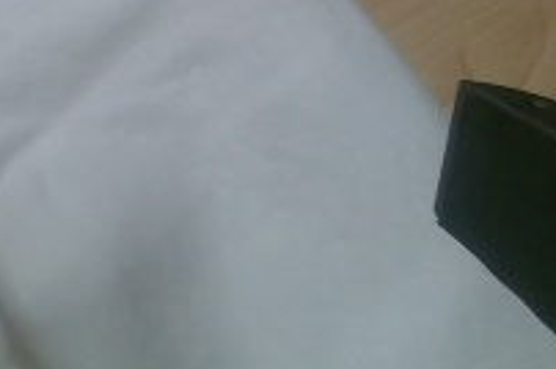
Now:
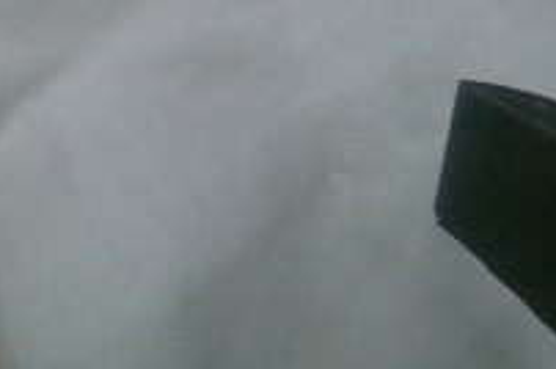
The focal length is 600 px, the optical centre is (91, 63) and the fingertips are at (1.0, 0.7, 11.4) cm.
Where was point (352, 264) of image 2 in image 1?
[232, 244]
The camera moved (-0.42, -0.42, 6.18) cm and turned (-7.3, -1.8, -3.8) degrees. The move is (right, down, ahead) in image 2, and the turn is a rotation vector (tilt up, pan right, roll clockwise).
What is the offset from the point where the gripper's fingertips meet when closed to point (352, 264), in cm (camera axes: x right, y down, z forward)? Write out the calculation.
In image 1: (232, 244)
Lens distortion: small
Without the rotation = (232, 244) rotated by (7.3, 1.8, 3.8) degrees = (238, 174)
Parallax in x = 238 - 352 = -114 px
Pixels from centre = 238 - 91 = 147 px
Depth = (focal length * move right - pixels from centre * move ahead) / parallax = (600 * (-0.42) - 147 * 6.18) / (-114) = (-252 - 908.46) / (-114) = -1160.46 / (-114) = 10.2 cm
Right of the camera = (x - centre x) * depth / focal length = (352 - 91) * 10.2 / 600 = 4.4 cm
Down from the camera = (y - centre y) * depth / focal length = (264 - 63) * 10.2 / 600 = 3.4 cm
From the fingertips = (right, down, depth) - fingertips = (4.4, 3.4, 10.2) - (1.0, 0.7, 11.4) = (3.4, 2.7, -1.2) cm
Would closing now pinch that exact spot? no
